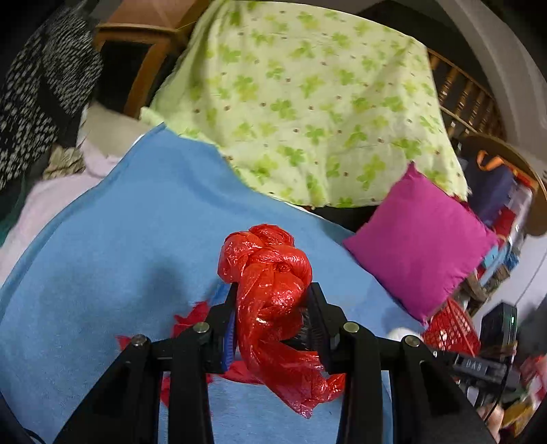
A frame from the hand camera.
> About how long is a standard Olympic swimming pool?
An Olympic swimming pool is 50 metres long.
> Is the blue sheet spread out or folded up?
The blue sheet is spread out.
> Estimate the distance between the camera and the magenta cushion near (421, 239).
474 millimeters
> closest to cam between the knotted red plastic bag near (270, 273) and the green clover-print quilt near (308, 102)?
the knotted red plastic bag
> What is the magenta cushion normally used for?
Resting or leaning on
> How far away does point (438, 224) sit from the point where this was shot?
452 millimeters
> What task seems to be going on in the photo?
The gripper seems to be picking up or moving a red plastic bag over a bed.
